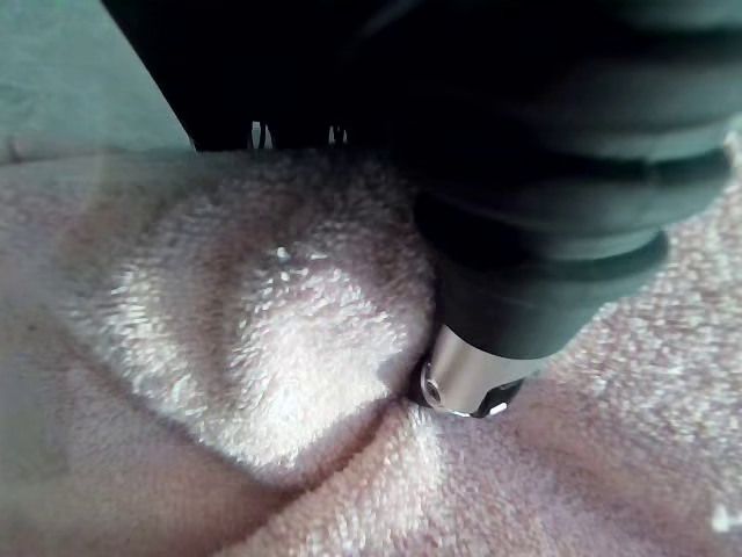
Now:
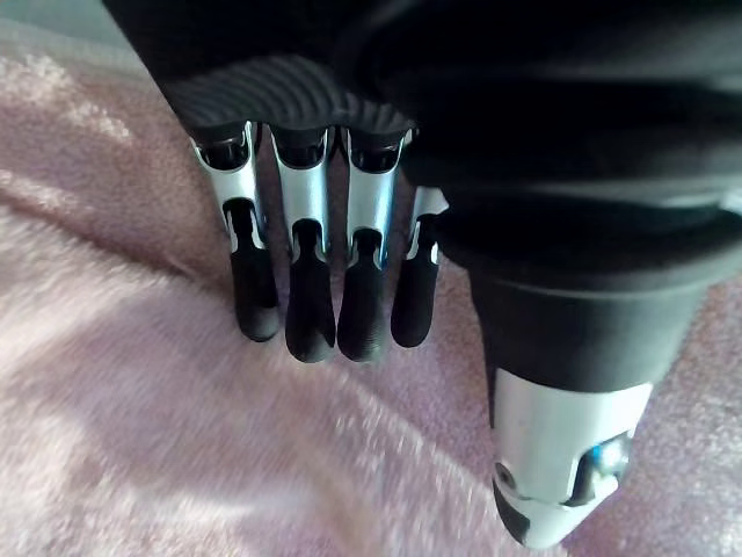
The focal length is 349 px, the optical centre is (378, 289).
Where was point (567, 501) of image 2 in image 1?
on the gripper
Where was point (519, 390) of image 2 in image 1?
on the gripper
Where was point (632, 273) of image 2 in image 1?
on the gripper
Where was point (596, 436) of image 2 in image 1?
moved
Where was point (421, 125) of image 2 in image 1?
on the gripper
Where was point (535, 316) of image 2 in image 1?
on the gripper
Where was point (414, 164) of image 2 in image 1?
on the gripper
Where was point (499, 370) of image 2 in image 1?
on the gripper
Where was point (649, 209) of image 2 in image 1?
on the gripper
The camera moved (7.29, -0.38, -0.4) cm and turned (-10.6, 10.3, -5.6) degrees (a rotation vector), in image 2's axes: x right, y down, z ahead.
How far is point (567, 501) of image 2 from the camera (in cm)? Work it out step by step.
In image 1: it moves with the camera, so can't triangulate
Depth by eye ≈ 7.7 cm
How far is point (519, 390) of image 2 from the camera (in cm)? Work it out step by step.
In image 1: it moves with the camera, so can't triangulate
Depth by eye ≈ 7.7 cm
